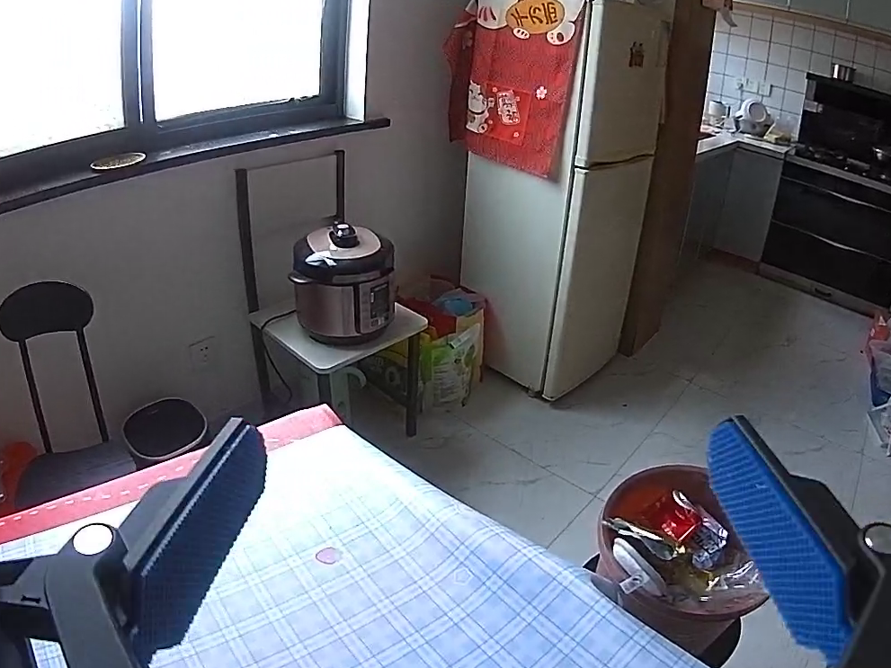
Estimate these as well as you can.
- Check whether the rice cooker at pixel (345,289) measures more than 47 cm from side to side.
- Nope.
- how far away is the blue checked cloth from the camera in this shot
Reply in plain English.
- Estimated at 42.6 cm.
